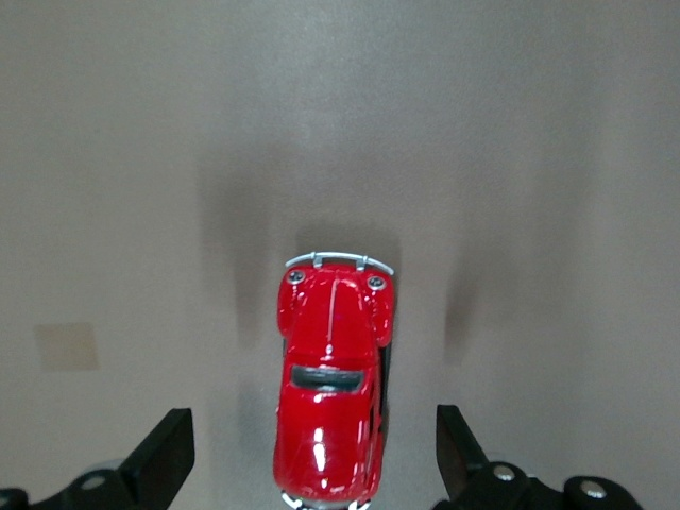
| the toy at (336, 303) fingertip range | 5.0 centimeters |
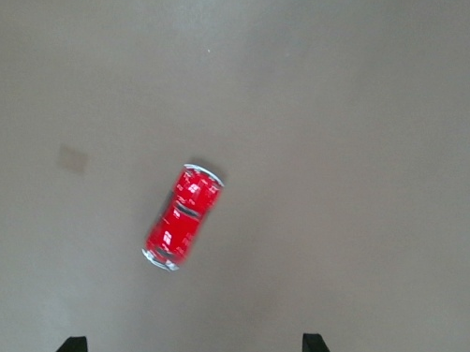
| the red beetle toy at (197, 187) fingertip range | 22.1 centimeters |
